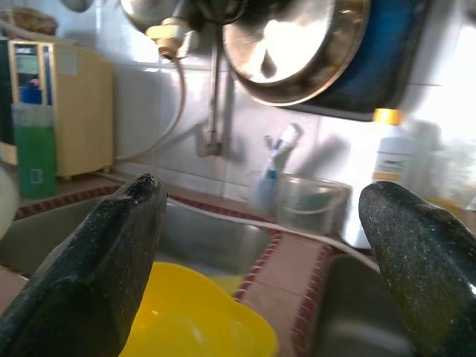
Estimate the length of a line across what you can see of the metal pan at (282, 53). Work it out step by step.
True span: about 22.8 cm
Edges: (226, 53), (355, 53)
Span in pixels = 355 - 226 = 129 px
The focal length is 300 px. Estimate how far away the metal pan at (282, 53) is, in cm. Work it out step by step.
Distance from the camera = focal length * true span / span in pixels = 300 * 22.8 / 129 = 53.0 cm
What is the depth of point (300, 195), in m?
0.484
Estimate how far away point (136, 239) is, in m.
0.073
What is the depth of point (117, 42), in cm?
71.8
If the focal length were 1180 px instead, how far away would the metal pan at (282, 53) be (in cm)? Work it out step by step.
Distance from the camera = focal length * true span / span in pixels = 1180 * 22.8 / 129 = 208.6 cm
